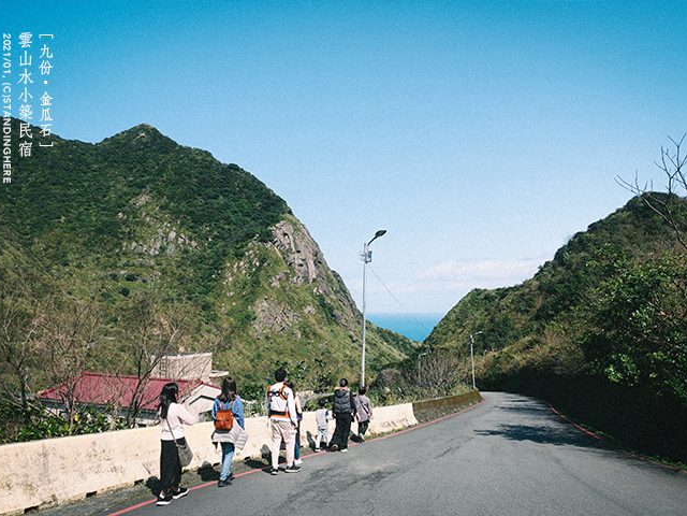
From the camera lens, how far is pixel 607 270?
738 inches

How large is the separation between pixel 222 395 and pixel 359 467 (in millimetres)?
3465

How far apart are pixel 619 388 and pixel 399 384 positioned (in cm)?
2846

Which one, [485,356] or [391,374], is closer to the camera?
[391,374]

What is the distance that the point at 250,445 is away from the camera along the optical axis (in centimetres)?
963

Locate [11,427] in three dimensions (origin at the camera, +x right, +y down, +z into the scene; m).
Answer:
(-9.02, 4.60, 12.31)

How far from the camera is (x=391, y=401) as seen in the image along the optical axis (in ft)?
73.7

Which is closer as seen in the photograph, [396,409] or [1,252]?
[396,409]

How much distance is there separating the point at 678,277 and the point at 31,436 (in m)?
17.3

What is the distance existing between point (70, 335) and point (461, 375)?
46.2 metres

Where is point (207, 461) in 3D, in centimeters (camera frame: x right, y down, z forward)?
(-257, 386, 848)

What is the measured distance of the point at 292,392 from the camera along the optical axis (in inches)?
339

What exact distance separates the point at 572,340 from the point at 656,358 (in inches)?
740

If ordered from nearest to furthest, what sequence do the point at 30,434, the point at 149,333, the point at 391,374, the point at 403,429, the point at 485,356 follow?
the point at 30,434
the point at 403,429
the point at 149,333
the point at 391,374
the point at 485,356

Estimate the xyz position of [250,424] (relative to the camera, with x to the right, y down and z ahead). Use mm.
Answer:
(-2041, 3662, 9839)

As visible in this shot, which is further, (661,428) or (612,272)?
(612,272)

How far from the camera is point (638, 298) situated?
13849 millimetres

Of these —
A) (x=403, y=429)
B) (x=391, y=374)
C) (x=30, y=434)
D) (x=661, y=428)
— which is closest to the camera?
(x=30, y=434)

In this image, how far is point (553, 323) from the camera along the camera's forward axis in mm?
40712

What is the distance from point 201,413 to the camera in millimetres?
33267

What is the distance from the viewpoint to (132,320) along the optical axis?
30.5 meters

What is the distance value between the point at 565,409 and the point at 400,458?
1000 inches

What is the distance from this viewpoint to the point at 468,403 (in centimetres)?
3156
